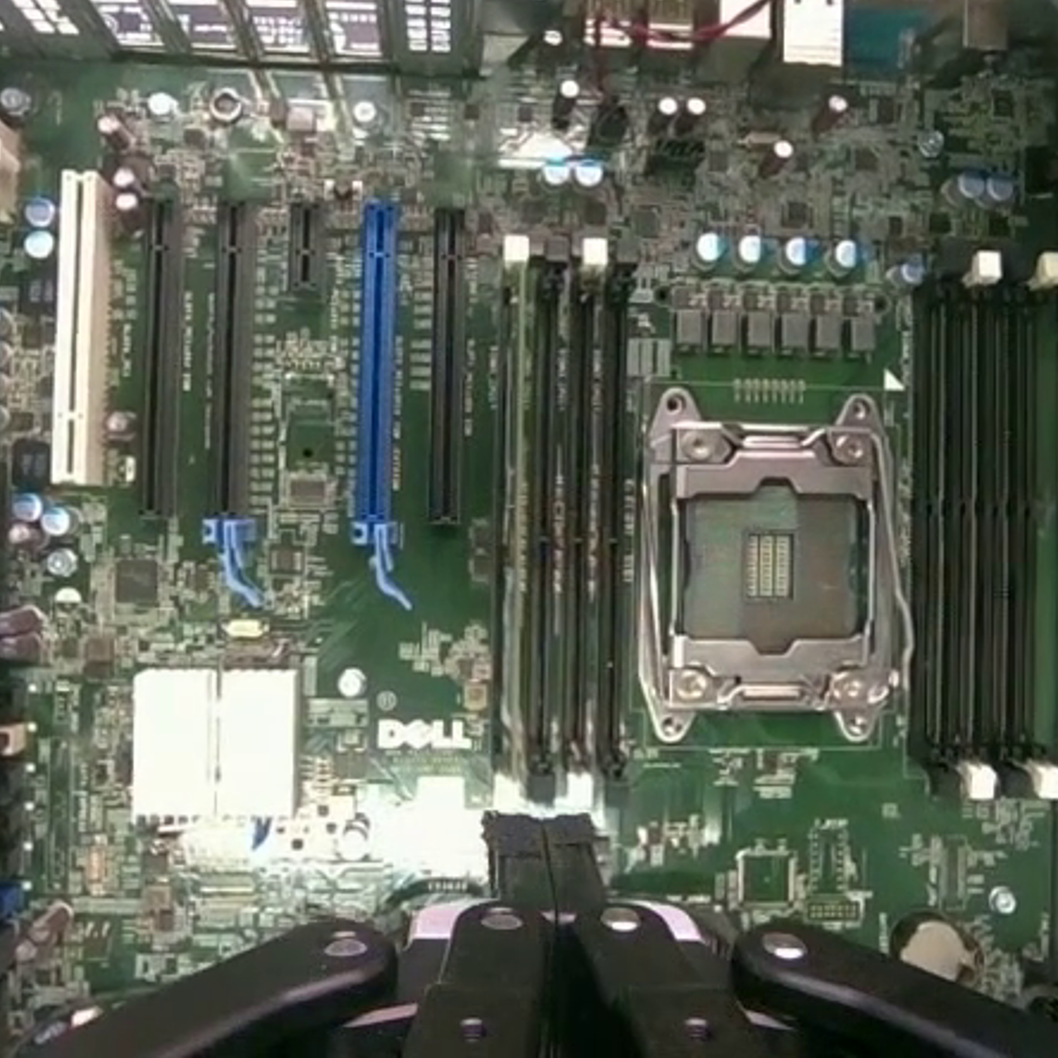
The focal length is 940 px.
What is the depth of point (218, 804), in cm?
26.2
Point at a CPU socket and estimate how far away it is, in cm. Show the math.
Position in the image: (770, 599)
Opposite edges: (771, 426), (774, 712)
Size in pixels = √((774 − 771)² + (712 − 426)²) = 286 px
Real size ≈ 8.5 cm
Depth = focal length × real size ÷ size in pixels = 940 × 8.5 ÷ 286 = 27.9 cm
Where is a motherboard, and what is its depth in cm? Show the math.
Position in the image: (537, 439)
Opposite edges: (12, 543), (1053, 533)
Size in pixels = √((1053 − 12)² + (543 − 533)²) = 1041 px
Real size ≈ 30.7 cm
Depth = focal length × real size ÷ size in pixels = 940 × 30.7 ÷ 1041 = 27.7 cm
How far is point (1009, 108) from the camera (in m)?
0.291
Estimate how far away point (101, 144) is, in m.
0.273
